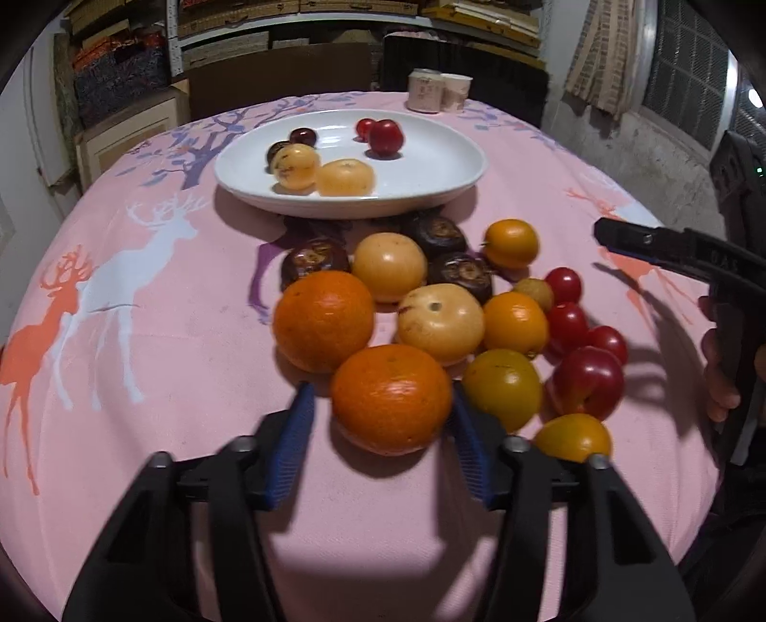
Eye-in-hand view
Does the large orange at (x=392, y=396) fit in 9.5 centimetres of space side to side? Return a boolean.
True
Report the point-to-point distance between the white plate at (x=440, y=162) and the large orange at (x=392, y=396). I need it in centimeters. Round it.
27 centimetres
